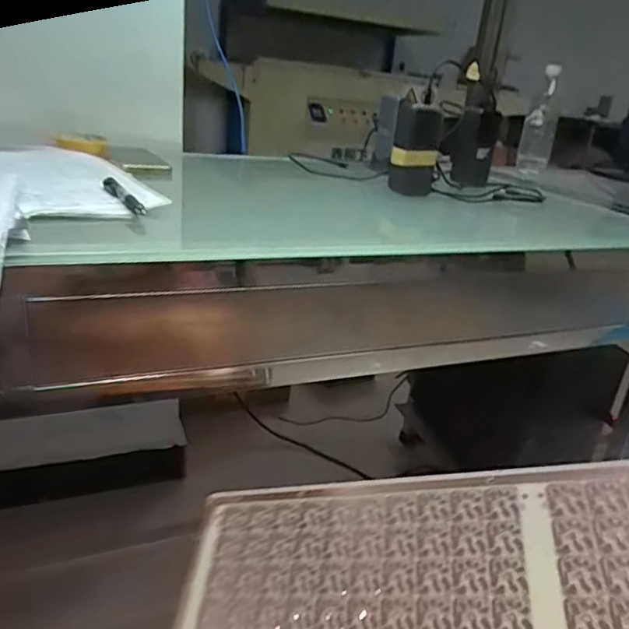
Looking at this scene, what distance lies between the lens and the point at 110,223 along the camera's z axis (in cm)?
59.1

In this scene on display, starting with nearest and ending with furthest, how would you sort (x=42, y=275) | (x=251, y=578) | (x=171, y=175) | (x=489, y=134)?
(x=251, y=578), (x=42, y=275), (x=171, y=175), (x=489, y=134)

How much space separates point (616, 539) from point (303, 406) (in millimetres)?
1386

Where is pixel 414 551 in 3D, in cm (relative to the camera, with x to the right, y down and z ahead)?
(4.7, 11.0, 26.6)

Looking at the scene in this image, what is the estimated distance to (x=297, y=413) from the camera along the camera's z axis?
5.256ft

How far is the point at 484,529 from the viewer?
0.259 metres

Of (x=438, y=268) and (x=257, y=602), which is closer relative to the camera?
(x=257, y=602)

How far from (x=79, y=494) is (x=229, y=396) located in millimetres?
448

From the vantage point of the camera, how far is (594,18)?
1.489 meters

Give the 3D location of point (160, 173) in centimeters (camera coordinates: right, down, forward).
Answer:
(-23.6, -21.5, 87.5)

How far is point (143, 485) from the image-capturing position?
1.321 meters

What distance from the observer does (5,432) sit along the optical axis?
1.001m

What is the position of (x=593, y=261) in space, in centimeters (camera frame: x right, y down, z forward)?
(36.3, -6.9, 74.1)

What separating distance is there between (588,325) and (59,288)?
67.6 centimetres

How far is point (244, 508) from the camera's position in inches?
12.60

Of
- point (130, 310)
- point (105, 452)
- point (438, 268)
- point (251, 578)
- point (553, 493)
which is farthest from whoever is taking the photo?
point (105, 452)

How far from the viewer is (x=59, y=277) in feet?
1.599

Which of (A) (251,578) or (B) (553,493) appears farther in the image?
(A) (251,578)

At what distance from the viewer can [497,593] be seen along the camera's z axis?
0.239 m

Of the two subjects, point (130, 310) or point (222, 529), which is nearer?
point (222, 529)

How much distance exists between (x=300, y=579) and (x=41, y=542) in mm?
1127

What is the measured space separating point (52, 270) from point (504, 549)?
40.9 cm

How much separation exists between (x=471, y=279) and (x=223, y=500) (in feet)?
1.521
